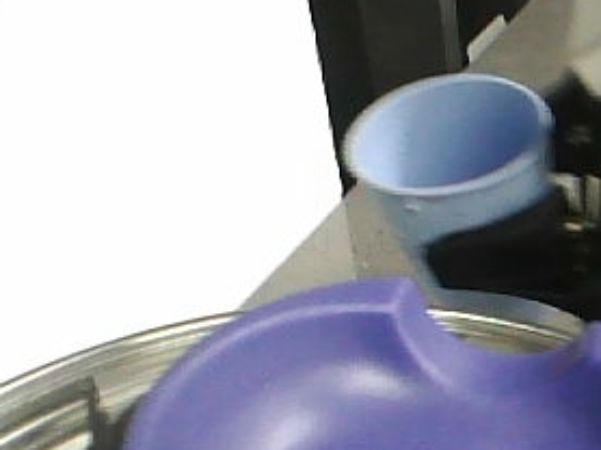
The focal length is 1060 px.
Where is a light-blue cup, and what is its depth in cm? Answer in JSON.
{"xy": [448, 150], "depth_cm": 48.0}
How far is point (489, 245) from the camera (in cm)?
44.1
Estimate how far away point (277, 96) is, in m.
0.852
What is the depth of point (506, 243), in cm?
43.8
